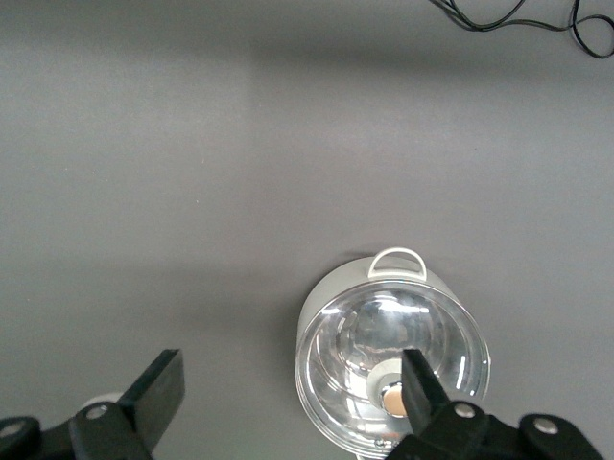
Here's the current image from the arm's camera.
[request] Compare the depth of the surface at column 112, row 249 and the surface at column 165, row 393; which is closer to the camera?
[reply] The surface at column 165, row 393
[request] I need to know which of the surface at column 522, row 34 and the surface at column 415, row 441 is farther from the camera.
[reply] The surface at column 522, row 34
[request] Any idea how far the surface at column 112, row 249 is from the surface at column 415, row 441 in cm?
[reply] Roughly 59.7 centimetres
